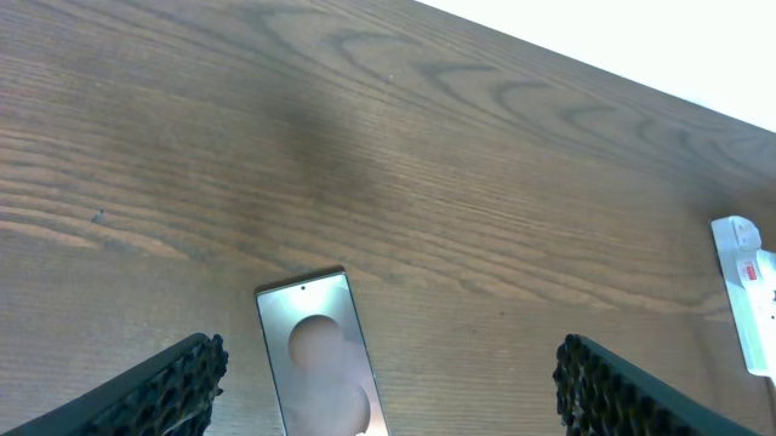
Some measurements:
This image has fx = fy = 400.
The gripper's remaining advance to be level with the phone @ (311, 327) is 174 millimeters.
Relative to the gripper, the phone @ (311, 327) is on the left.
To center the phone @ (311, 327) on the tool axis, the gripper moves 64 millimeters left and 145 millimeters down.
